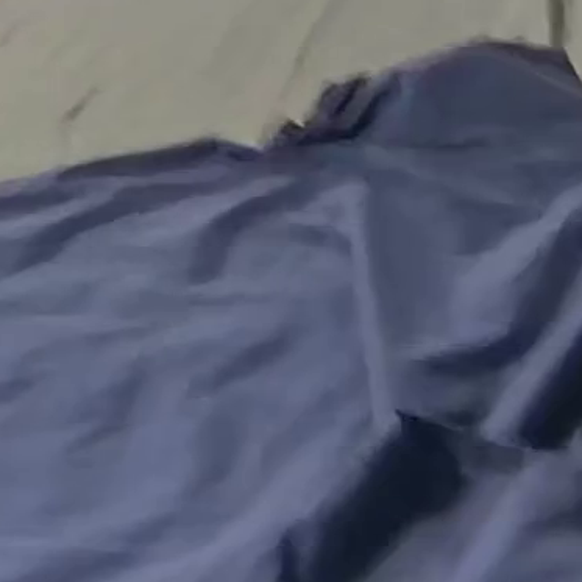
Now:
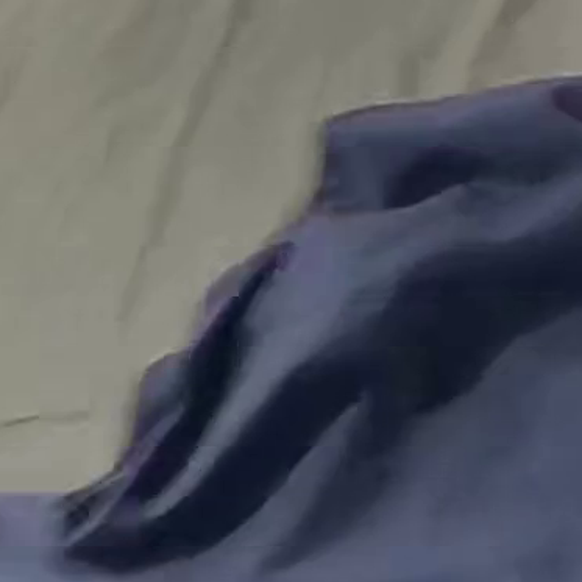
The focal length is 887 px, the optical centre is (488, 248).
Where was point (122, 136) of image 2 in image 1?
[223, 116]
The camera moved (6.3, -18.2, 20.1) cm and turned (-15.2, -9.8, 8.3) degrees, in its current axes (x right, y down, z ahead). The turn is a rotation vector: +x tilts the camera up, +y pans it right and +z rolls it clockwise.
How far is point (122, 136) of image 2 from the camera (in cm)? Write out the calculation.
Same point in image 1: (223, 116)
Lens distortion: too large to triangulate
Estimated depth ≈ 39.6 cm
